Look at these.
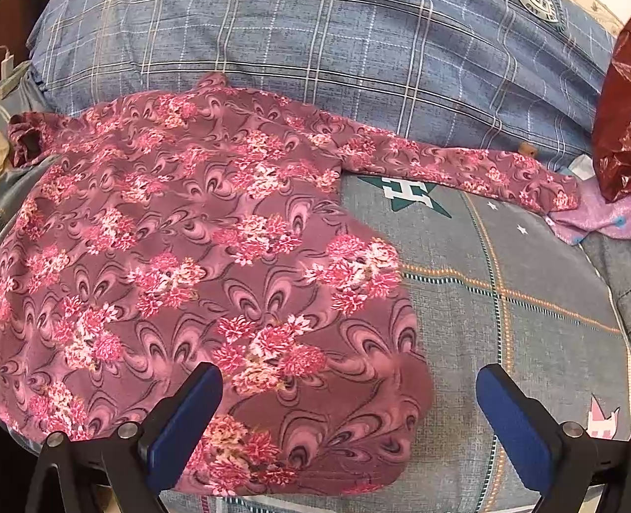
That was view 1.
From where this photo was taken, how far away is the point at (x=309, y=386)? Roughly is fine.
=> The camera depth at the point at (x=309, y=386) is 0.16 meters.
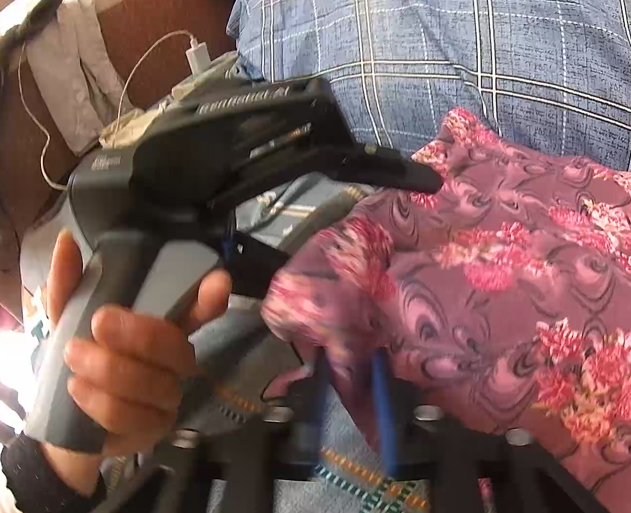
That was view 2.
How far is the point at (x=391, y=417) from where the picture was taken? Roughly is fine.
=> The camera depth at the point at (x=391, y=417) is 0.08 meters.
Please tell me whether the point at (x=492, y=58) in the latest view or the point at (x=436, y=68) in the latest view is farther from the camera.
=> For the point at (x=492, y=58) in the latest view versus the point at (x=436, y=68) in the latest view, the deeper object is the point at (x=436, y=68) in the latest view.
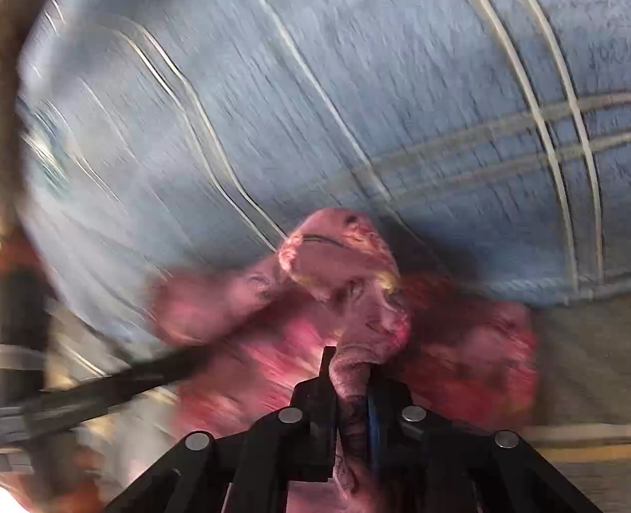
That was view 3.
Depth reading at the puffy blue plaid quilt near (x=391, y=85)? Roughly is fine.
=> The camera depth at the puffy blue plaid quilt near (x=391, y=85) is 0.10 meters.
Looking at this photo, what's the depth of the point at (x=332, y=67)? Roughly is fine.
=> From the viewpoint of this photo, the point at (x=332, y=67) is 0.11 meters away.
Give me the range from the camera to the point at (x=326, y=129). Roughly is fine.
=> The point at (x=326, y=129) appears at a camera distance of 0.13 meters.
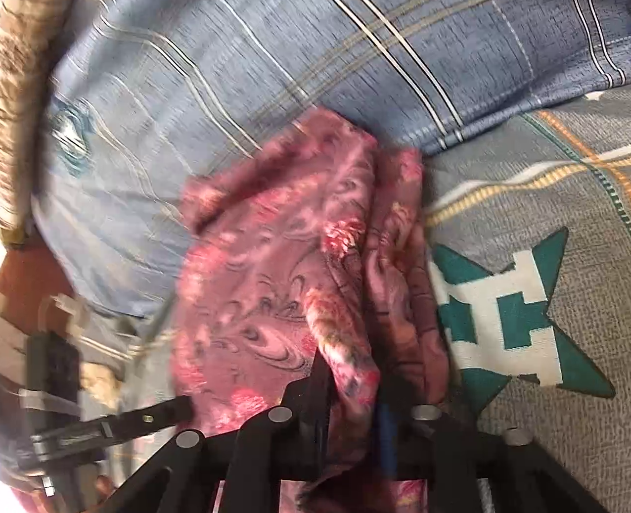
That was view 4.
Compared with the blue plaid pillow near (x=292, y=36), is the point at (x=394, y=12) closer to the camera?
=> Yes.
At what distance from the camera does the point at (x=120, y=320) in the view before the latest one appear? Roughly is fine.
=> From where the picture was taken, the point at (x=120, y=320) in the view before the latest one is about 0.45 meters away.
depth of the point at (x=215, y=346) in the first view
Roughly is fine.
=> Measured from the camera, the point at (x=215, y=346) in the first view is 0.19 meters away.
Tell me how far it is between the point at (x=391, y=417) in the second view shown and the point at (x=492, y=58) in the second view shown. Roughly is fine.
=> Straight-line distance, the point at (x=391, y=417) in the second view shown to the point at (x=492, y=58) in the second view shown: 0.30 meters.
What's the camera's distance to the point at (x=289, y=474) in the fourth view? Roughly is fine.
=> The point at (x=289, y=474) in the fourth view sits 0.06 meters from the camera.
